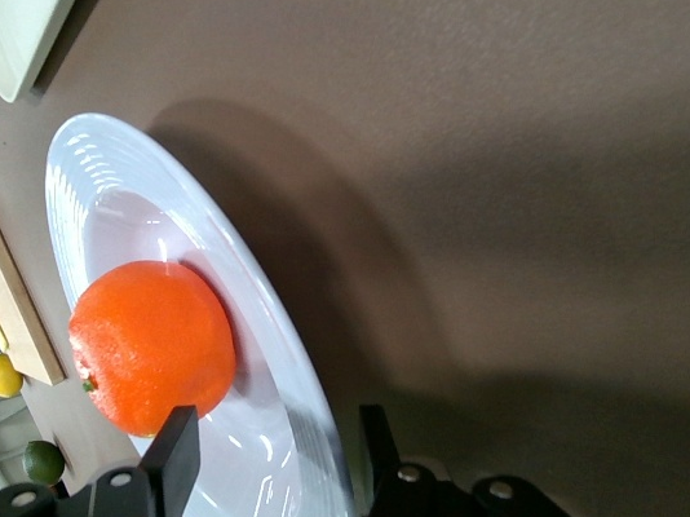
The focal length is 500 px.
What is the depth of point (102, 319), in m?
0.191
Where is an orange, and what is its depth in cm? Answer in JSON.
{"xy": [150, 337], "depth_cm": 18.7}
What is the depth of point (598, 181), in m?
0.097
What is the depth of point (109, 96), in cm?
24.0
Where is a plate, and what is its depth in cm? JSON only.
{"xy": [271, 493], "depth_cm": 21.0}
